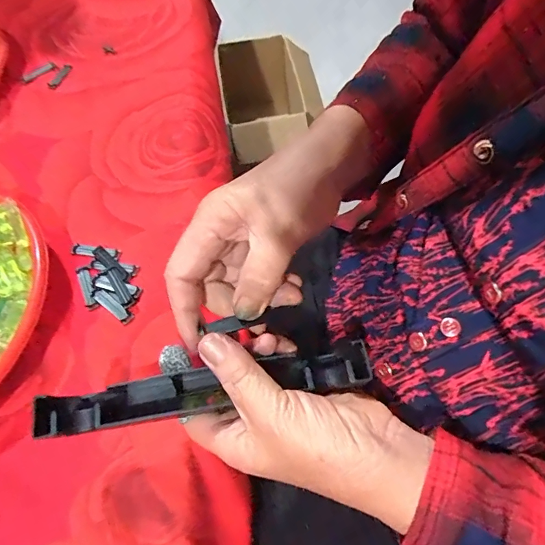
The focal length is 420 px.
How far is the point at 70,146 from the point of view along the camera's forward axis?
17.22 inches

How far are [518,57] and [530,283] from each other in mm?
107

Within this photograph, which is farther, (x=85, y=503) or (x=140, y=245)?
(x=140, y=245)

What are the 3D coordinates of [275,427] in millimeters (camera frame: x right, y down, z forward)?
(2, 80, 218)

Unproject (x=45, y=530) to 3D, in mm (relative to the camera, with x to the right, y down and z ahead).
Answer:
(-150, 170, 276)

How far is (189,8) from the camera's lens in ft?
1.88

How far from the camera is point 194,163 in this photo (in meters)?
0.43

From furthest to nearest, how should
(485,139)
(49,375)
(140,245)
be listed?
(140,245)
(49,375)
(485,139)

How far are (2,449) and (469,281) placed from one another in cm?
33.9

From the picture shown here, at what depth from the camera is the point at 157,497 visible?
0.28 meters

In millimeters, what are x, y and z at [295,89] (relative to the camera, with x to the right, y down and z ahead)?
(69, -546, 1247)

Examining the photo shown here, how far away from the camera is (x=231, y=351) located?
23.5 cm

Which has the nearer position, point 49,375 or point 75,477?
point 75,477

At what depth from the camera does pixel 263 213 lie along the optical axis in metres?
0.23

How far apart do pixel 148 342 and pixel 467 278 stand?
23.9 cm

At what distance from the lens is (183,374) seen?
27.5 cm

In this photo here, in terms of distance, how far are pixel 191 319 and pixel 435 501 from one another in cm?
16.0

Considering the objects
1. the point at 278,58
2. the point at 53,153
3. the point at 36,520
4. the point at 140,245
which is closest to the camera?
the point at 36,520

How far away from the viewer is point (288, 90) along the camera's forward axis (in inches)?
48.77

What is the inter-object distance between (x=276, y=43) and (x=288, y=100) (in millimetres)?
157

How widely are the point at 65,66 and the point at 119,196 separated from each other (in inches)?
8.66

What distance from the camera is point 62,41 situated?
0.53m
